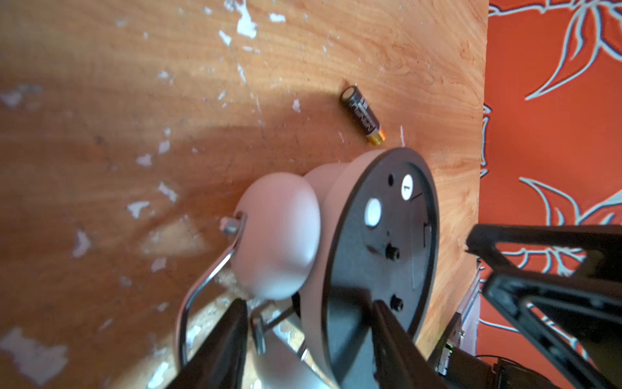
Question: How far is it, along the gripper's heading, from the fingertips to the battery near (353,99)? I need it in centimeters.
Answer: 9.5 cm

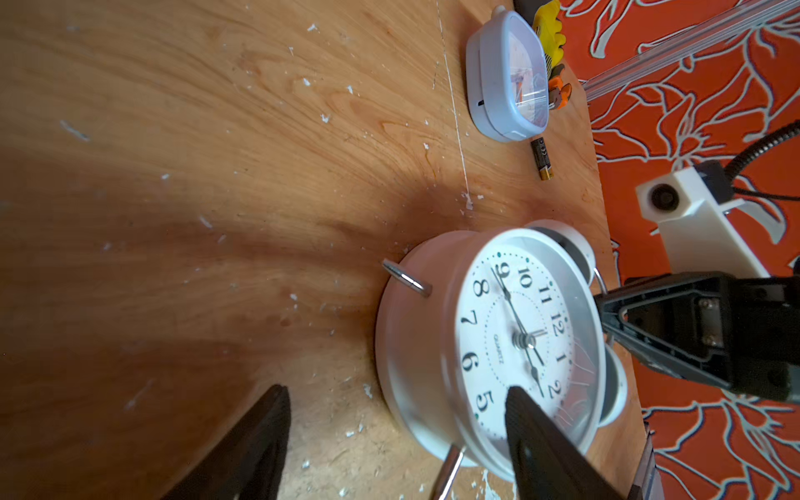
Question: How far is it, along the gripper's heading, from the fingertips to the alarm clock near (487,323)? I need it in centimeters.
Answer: 3.8 cm

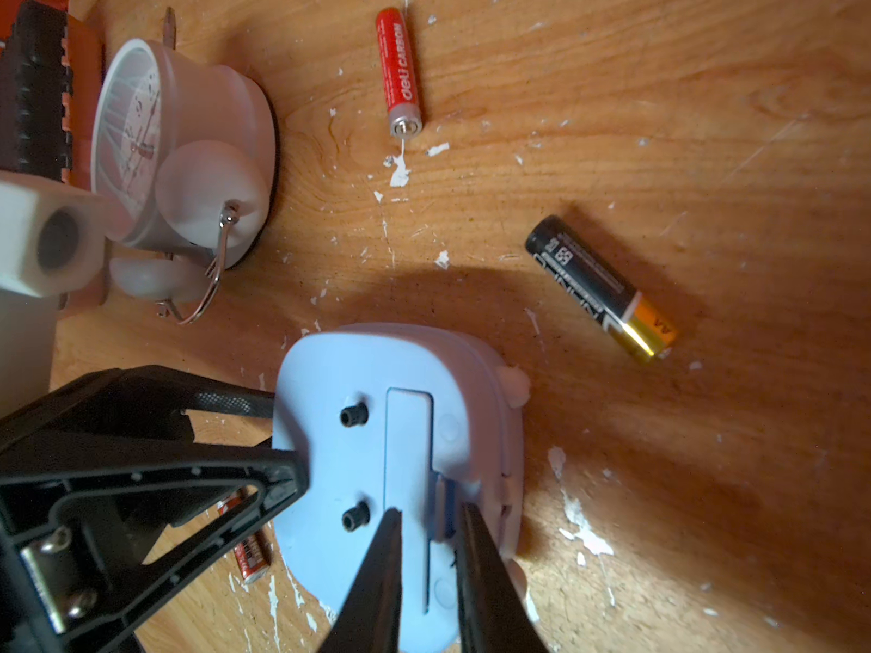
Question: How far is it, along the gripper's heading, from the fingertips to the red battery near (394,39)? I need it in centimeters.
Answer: 11.8 cm

